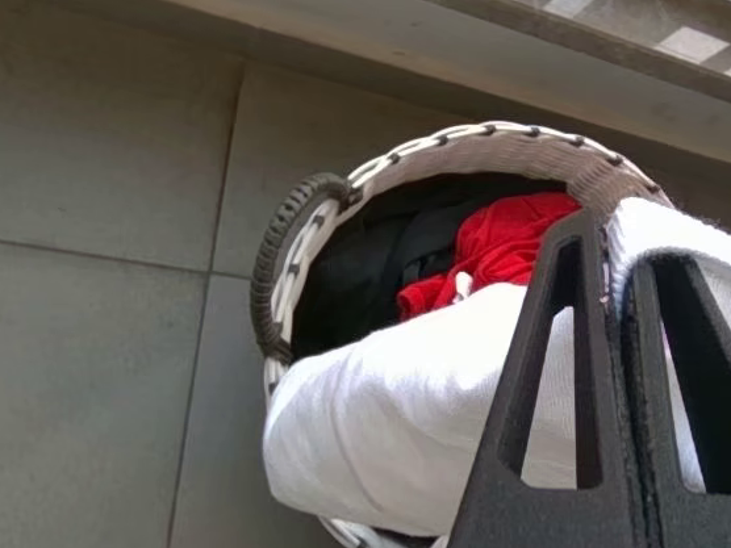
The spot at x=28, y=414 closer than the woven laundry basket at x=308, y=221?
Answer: no
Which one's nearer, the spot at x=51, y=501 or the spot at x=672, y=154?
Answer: the spot at x=51, y=501
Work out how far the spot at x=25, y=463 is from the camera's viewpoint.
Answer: 33.3 inches
